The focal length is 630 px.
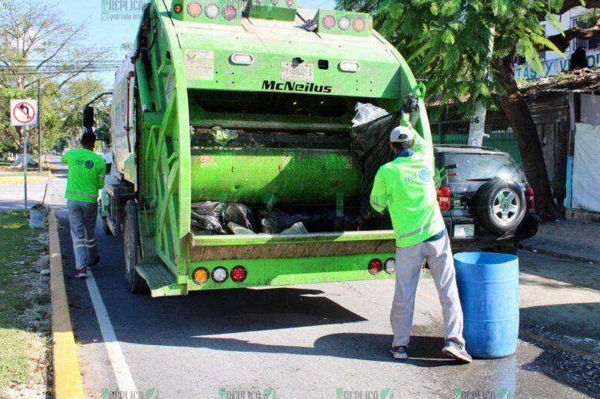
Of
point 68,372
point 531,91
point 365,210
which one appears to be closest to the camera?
point 68,372

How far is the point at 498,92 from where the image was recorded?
1076 centimetres

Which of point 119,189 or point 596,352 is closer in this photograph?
point 596,352

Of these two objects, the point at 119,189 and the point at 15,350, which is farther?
the point at 119,189

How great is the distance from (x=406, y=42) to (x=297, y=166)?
538cm

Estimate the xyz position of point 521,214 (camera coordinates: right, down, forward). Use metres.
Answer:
(2.76, 0.19, 7.83)

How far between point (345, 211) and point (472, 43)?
4011 millimetres

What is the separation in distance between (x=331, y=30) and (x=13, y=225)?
837 centimetres

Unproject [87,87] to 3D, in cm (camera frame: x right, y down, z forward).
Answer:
(-1415, -749, 4233)

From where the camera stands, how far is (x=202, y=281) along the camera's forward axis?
17.2ft

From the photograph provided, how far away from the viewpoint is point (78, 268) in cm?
807

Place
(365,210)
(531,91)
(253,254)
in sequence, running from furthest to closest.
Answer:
(531,91) > (365,210) > (253,254)

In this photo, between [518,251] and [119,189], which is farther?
[518,251]

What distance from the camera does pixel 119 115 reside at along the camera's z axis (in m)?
9.28

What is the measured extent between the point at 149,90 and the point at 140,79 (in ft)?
0.61

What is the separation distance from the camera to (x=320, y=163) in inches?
262

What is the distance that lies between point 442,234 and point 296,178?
6.95 feet

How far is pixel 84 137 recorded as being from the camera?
8.12 metres

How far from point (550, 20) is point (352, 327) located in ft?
22.7

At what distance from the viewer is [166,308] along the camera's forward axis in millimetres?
6551

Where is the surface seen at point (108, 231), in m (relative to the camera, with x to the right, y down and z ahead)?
(-3.35, 0.56, 11.12)

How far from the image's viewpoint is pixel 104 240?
36.3 feet

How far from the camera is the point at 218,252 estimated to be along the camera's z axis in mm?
5158
